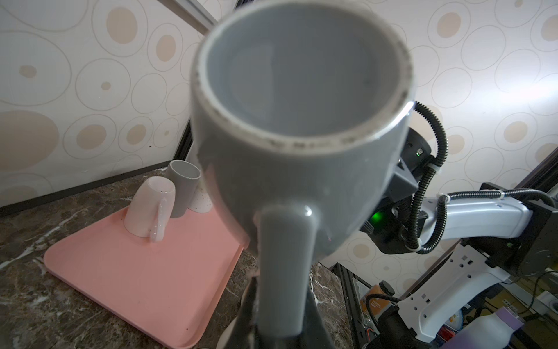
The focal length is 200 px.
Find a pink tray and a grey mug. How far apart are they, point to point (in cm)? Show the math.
Pink tray: at (159, 284), depth: about 35.2 cm
Grey mug: at (183, 172), depth: about 47.6 cm
Offset in the image plane: about 19.0 cm
Depth offset = 47.6 - 35.2 = 12.4 cm
Distance = sqrt(offset in the image plane^2 + depth offset^2) = sqrt(19.0^2 + 12.4^2) = 22.7 cm
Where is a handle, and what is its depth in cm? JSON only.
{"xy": [157, 230], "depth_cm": 38.4}
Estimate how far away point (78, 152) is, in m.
0.413
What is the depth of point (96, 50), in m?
0.345
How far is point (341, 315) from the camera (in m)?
0.541
